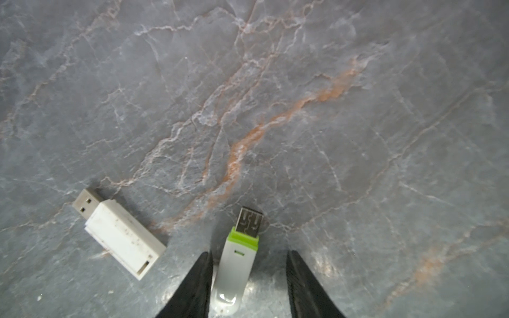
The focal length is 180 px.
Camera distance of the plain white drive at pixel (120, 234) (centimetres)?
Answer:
roughly 9.4 centimetres
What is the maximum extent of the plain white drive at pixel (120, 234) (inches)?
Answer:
roughly 2.1 inches
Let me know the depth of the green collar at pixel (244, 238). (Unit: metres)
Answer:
roughly 0.091 metres
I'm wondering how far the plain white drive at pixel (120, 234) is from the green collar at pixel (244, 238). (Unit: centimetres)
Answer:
roughly 6.5 centimetres
